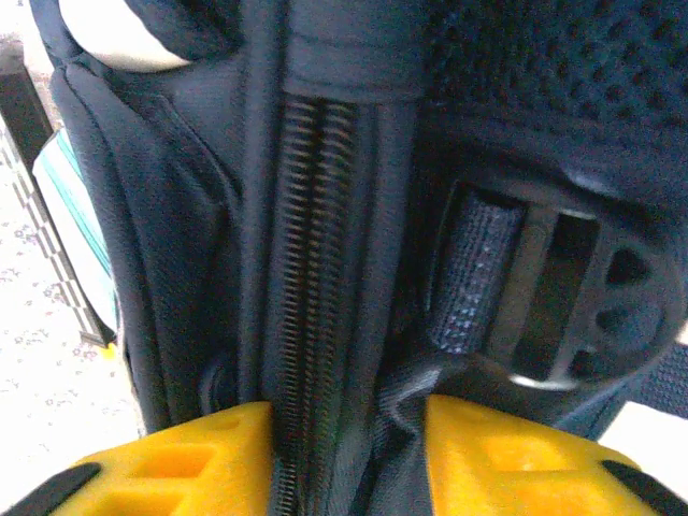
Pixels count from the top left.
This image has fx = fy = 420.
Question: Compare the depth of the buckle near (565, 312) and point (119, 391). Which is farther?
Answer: Point (119, 391) is more distant.

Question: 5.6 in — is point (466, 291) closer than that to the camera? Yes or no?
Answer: yes

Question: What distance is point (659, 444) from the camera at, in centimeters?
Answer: The camera is 13.6 cm from point (659, 444).

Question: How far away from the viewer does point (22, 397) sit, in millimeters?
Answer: Point (22, 397) sits about 668 mm away.

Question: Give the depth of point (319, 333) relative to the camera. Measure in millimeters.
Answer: That's 83 mm.

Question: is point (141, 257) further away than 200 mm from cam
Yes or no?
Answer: no

